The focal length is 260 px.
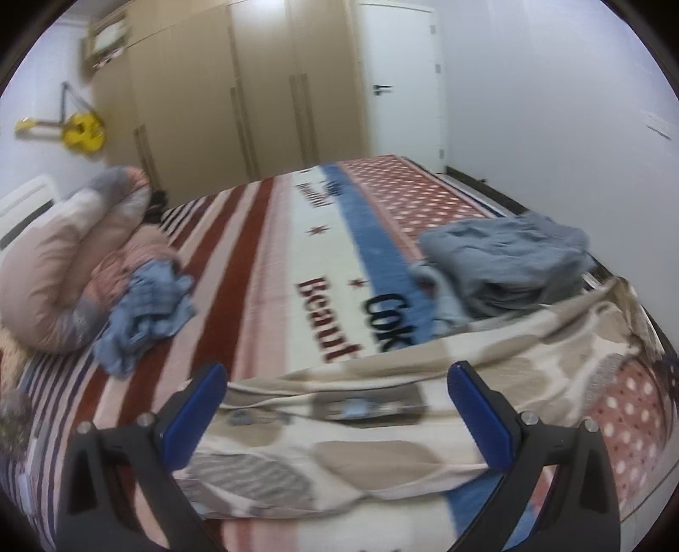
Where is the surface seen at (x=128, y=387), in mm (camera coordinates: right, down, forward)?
(-339, 162, 294)

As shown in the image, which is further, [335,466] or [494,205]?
[494,205]

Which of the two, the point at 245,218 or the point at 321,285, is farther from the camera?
the point at 245,218

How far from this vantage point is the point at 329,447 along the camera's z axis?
0.673ft

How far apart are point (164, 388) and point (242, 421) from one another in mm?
171

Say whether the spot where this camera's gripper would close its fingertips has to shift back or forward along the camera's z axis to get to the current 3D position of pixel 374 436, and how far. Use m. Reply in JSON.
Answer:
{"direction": "forward", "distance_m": 0.078}

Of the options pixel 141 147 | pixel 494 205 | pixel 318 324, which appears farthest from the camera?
pixel 494 205

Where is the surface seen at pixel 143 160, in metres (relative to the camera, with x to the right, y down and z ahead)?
(-1.524, -0.991, 1.425)

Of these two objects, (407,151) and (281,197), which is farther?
(407,151)

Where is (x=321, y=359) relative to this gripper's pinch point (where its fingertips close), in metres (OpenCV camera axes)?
(-0.021, 0.055, 0.190)

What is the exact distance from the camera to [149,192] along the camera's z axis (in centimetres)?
68.8

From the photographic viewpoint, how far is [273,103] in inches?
57.80

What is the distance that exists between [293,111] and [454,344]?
189.4 cm

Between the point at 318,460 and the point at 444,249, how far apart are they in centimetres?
29.2

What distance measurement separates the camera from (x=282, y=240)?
587 mm

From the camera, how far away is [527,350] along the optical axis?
24.3cm

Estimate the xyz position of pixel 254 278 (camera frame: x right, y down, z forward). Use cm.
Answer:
(-16.0, -1.7, 48.3)

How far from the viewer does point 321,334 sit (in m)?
0.353

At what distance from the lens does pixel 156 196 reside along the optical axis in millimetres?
1023

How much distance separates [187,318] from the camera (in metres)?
0.406

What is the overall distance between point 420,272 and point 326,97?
1.777 meters

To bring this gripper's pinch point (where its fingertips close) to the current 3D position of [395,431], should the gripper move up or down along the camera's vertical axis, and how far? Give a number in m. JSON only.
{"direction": "down", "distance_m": 0.099}

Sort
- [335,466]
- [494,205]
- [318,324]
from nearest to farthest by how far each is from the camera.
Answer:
[335,466] → [318,324] → [494,205]

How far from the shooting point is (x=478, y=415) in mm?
79

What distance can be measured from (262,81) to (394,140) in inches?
58.09

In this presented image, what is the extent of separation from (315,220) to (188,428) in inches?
24.29

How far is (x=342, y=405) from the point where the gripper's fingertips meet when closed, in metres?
0.127
